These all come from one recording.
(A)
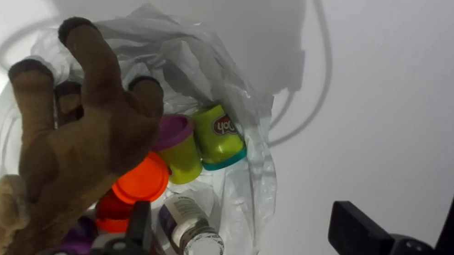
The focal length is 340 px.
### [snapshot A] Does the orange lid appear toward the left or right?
Left

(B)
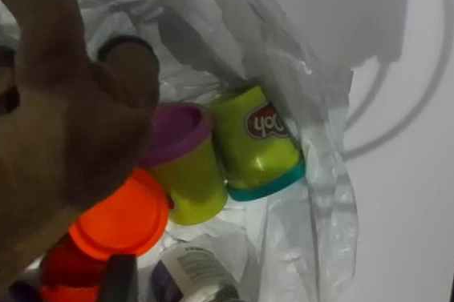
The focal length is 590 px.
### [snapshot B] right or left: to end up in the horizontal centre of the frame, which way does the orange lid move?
Right

